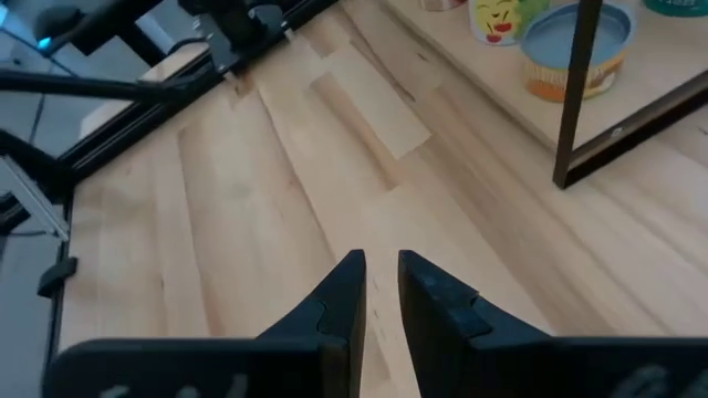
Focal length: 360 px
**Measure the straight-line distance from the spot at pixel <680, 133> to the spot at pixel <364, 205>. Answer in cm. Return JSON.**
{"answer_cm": 24.4}

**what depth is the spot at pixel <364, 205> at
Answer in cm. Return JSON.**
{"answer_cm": 33.4}

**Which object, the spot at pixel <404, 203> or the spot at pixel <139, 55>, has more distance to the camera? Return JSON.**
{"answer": "spot at pixel <139, 55>"}

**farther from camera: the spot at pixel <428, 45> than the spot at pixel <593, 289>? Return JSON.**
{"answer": true}

